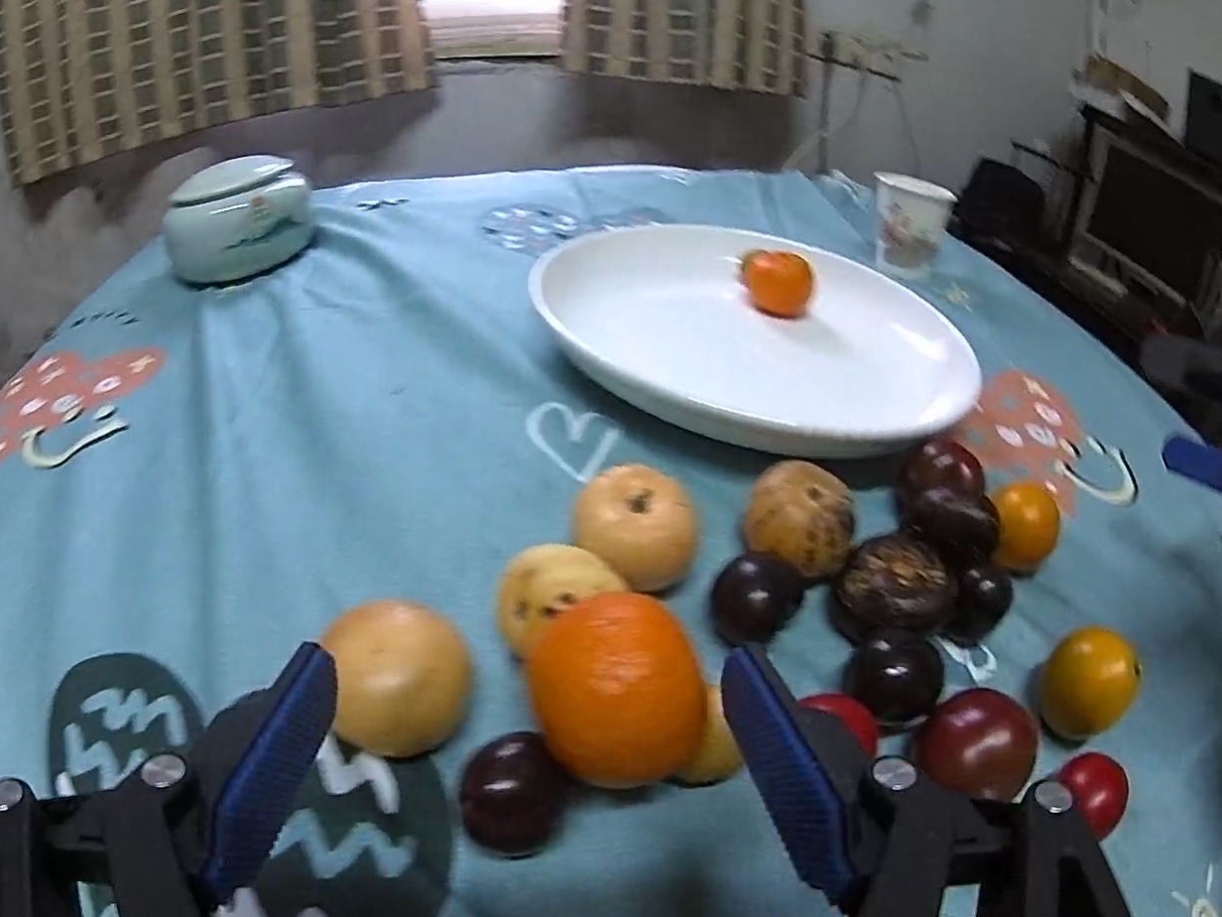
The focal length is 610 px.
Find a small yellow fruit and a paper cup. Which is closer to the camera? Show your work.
Small yellow fruit: pixel (546, 580), depth ≈ 16.8 cm
Paper cup: pixel (915, 208), depth ≈ 38.8 cm
Comparison: 16.8 < 38.8
Closer: small yellow fruit
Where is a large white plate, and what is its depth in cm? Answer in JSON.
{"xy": [651, 312], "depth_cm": 34.9}
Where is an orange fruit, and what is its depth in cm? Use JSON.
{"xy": [612, 674], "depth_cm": 12.3}
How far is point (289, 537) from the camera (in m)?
0.221
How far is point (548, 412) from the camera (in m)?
0.279
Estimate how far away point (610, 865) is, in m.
0.133
